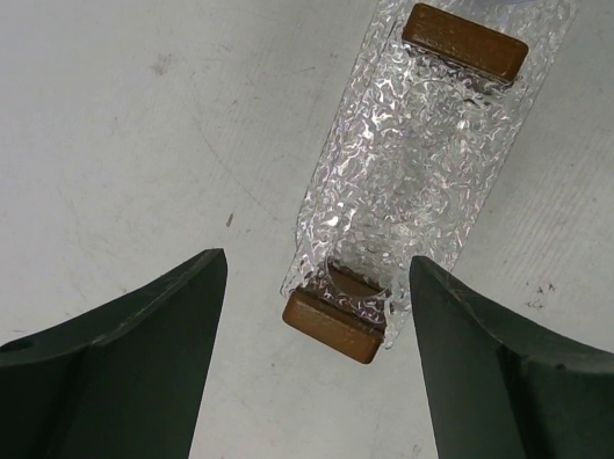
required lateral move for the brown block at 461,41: right
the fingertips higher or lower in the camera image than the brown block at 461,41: lower
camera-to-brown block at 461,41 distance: 0.218 meters
